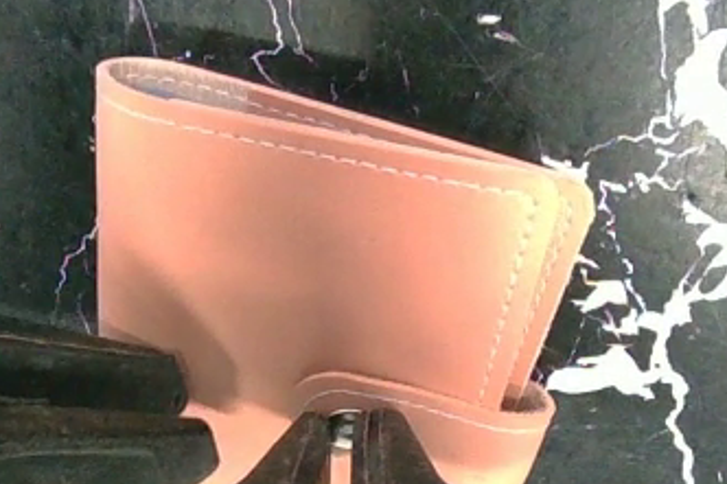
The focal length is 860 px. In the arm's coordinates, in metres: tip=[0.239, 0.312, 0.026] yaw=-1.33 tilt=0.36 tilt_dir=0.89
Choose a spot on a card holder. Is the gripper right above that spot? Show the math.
Card holder: pixel (327, 259)
Going straight down, the gripper lands at: (342, 424)
Error right in the picture ~ -0.003 m
Error up in the picture ~ 0.031 m
Picture right, in the arm's axes = (cos(yaw), sin(yaw)) = (cos(-1.33), sin(-1.33)) = (0.238, -0.971)
Picture up, in the arm's axes = (-sin(yaw), cos(yaw)) = (0.971, 0.238)
Move = error right * picture right + error up * picture up = -0.003 * (0.238, -0.971) + 0.031 * (0.971, 0.238) = (0.029, 0.010) m
Goal = tip + move = (0.239, 0.312) + (0.029, 0.010) = (0.268, 0.322) m
Distance to move = sqrt(0.029**2 + 0.010**2) = 0.031 m
Lined up (within 0.02 m)? 0.031 >= 0.02, so no
